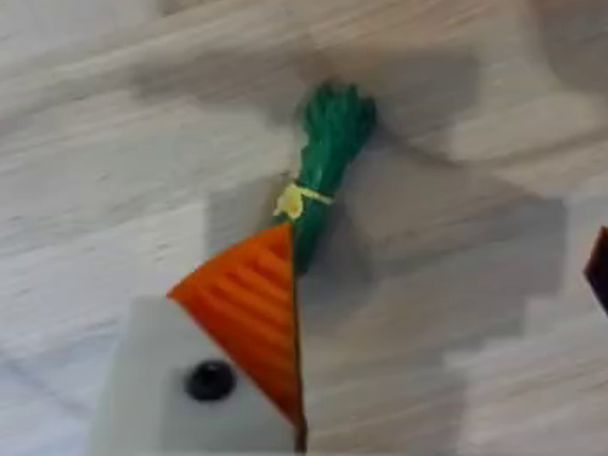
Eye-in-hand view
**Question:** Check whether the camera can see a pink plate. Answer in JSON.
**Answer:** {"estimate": false}

